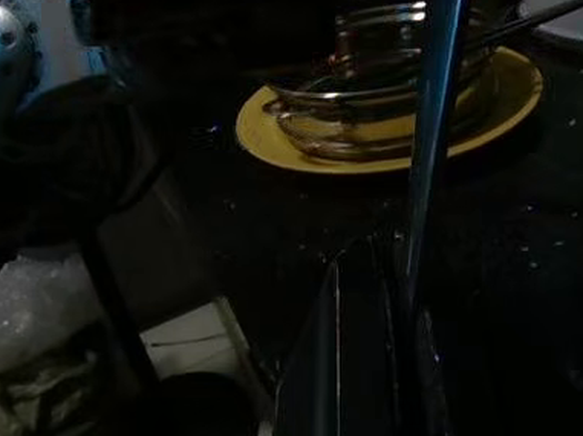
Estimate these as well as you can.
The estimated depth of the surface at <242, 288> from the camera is 33.0 centimeters.
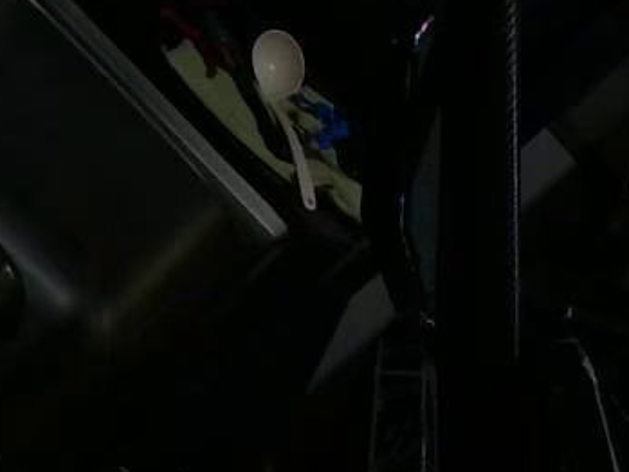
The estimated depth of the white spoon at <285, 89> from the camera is 84.6 centimeters.
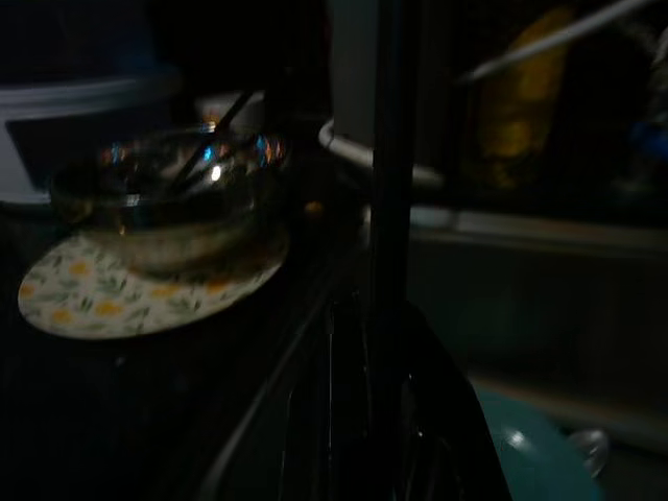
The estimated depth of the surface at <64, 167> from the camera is 30.3 centimeters.
